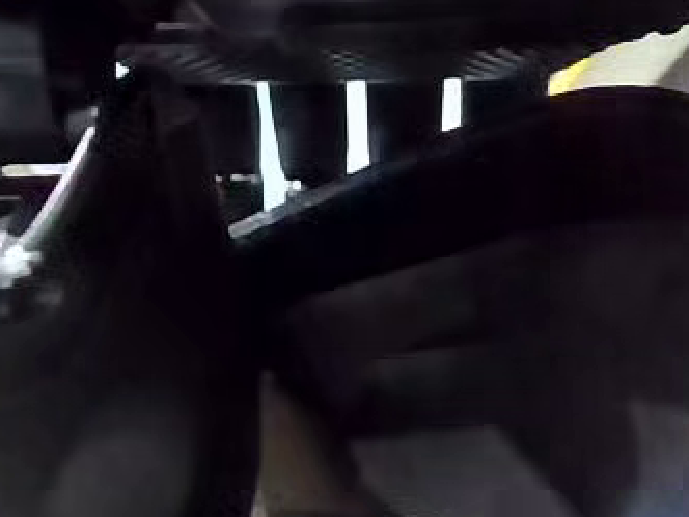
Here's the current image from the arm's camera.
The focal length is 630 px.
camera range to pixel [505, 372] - 9.4cm
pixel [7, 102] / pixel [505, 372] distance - 7.3cm
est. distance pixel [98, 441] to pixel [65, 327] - 1.5cm
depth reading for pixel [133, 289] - 6.2cm
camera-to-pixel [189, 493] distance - 7.4cm
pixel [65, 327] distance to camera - 5.5cm
